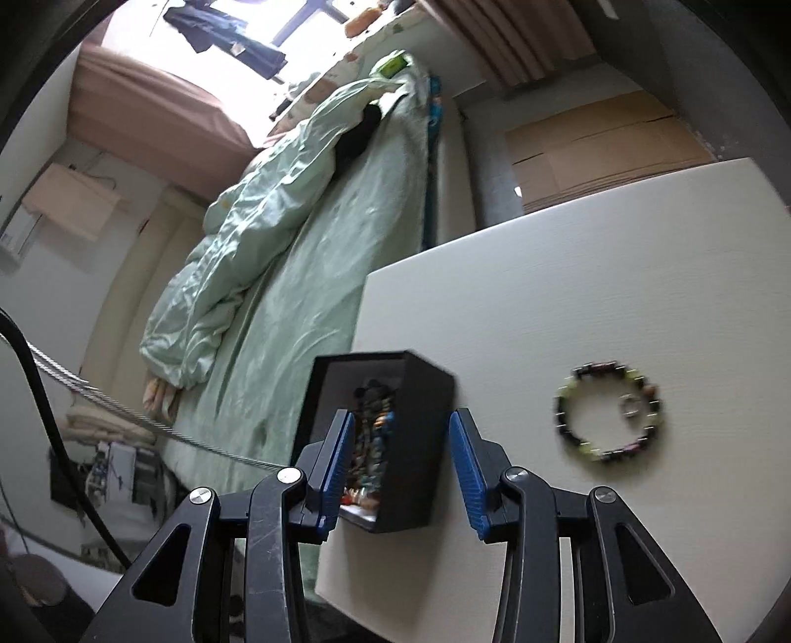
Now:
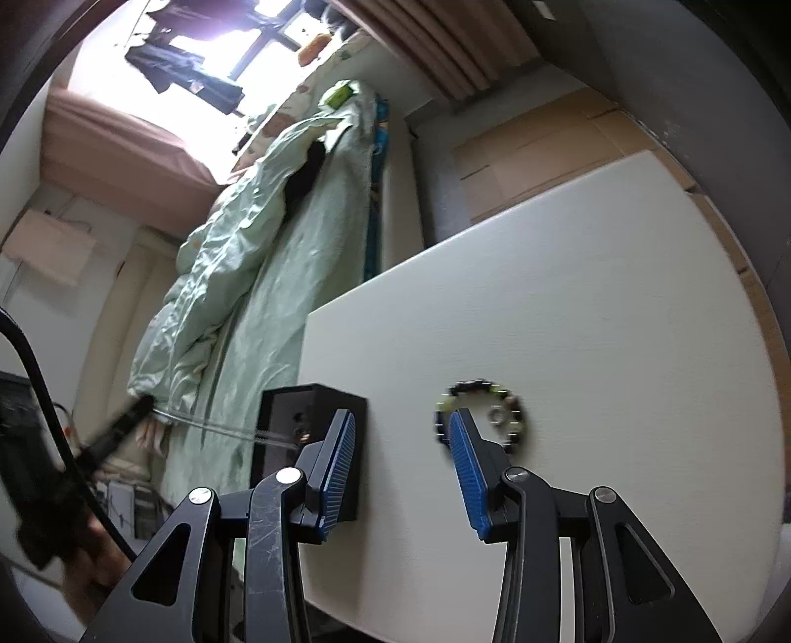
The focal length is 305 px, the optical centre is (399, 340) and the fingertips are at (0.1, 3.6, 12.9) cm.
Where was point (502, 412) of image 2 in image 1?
[636, 402]
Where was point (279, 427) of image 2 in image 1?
[333, 400]
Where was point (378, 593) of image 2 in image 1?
[450, 612]
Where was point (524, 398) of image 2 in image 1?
[661, 387]
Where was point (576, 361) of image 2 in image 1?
[710, 351]
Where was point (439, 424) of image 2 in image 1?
[560, 412]
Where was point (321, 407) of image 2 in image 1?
[409, 379]
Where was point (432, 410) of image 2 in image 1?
[552, 396]
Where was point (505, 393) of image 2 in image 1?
[641, 381]
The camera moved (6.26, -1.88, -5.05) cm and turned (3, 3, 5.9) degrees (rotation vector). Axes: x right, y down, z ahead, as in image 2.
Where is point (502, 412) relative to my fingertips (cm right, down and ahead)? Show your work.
Same point in image 1: (636, 402)
Lens distortion: too large to triangulate
Estimated depth ≈ 18.6 cm
Right of the camera ≈ 6.6 cm
Down from the camera ≈ 4.6 cm
Offset = (right, down, depth) - fingertips = (6.6, 4.6, 18.6) - (0.1, 3.6, 12.9) = (6.5, 1.0, 5.7) cm
Between the fingers? no
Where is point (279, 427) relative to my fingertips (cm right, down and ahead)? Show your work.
Same point in image 1: (333, 400)
Lens distortion: too large to triangulate
Estimated depth ≈ 29.9 cm
Right of the camera ≈ -12.9 cm
Down from the camera ≈ 9.2 cm
Offset = (right, down, depth) - fingertips = (-12.9, 9.2, 29.9) - (0.1, 3.6, 12.9) = (-13.0, 5.6, 17.0) cm
Between the fingers? no
